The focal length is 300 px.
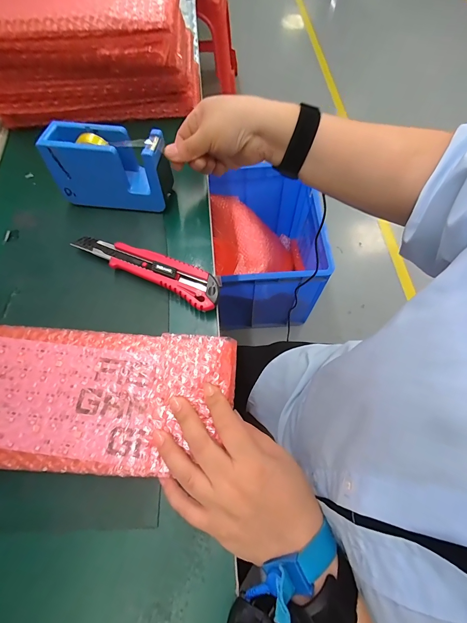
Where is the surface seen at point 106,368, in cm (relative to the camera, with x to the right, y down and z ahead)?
(-11.7, 5.2, 27.5)

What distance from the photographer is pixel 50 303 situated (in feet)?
1.08

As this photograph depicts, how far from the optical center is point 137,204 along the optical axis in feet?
1.19

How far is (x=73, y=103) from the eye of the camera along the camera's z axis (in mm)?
416

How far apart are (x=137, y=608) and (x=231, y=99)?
0.44m

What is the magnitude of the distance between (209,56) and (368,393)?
1.87m

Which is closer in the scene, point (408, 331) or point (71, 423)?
point (408, 331)

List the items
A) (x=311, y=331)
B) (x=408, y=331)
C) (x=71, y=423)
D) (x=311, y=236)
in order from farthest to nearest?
(x=311, y=331) → (x=311, y=236) → (x=71, y=423) → (x=408, y=331)

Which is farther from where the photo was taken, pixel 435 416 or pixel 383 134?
pixel 383 134

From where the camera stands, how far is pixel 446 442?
0.16m

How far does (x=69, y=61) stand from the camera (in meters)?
0.37

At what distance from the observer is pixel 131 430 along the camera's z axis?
0.26m

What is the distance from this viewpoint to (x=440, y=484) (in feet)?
0.51

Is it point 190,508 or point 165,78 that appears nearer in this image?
point 190,508

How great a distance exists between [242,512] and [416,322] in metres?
0.18

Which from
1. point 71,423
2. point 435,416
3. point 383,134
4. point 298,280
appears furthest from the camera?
point 298,280

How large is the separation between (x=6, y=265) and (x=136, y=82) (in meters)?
0.29

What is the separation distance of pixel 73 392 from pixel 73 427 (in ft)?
0.10

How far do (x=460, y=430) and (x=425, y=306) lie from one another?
85mm

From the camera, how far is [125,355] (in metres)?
0.28

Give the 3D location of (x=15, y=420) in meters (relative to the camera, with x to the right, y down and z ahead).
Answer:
(-0.188, 0.094, 0.257)

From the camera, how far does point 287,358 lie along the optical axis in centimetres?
52.1

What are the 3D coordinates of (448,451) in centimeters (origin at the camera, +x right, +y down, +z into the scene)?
(11.2, 7.3, 15.5)
